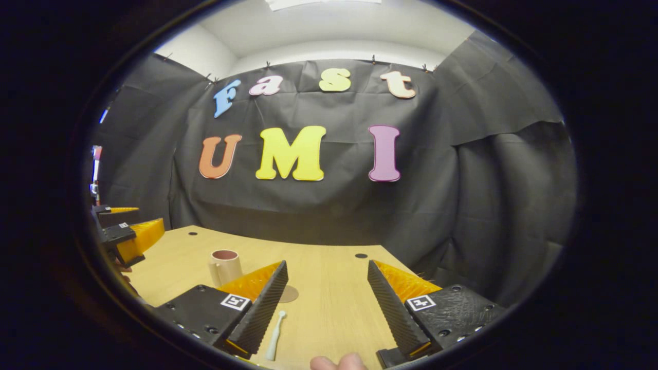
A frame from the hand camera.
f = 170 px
| camera range to pixel (402, 98) (cm) | 76.2 |
| Euclidean distance pixel (402, 98) to pixel (386, 81) (cm) | 20.2 |
| closest between pixel (386, 81) and pixel (413, 228) | pixel (413, 228) |
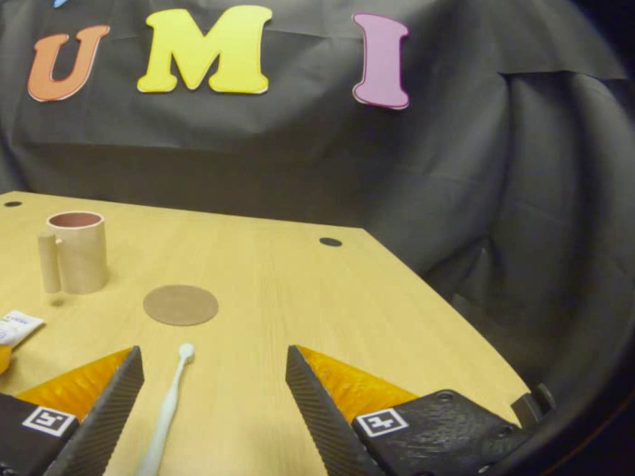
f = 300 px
| camera range to pixel (202, 152) (cm) | 63.4 |
| Euclidean distance pixel (166, 153) to pixel (307, 250) (cm) | 43.0 |
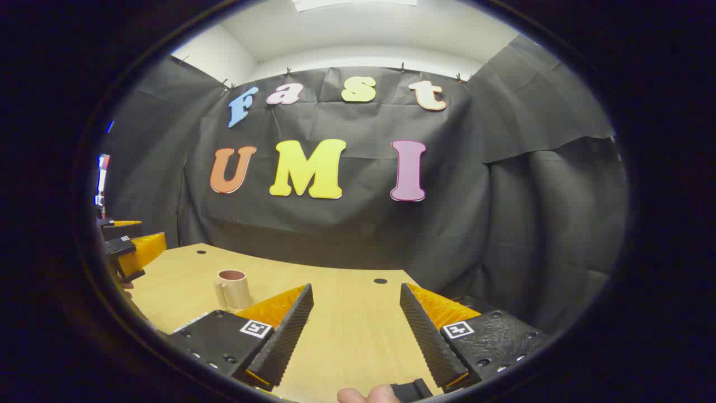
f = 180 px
| camera range to pixel (373, 124) (cm) | 79.1 |
| Euclidean distance pixel (369, 155) to pixel (422, 81) (cm) | 76.0 |
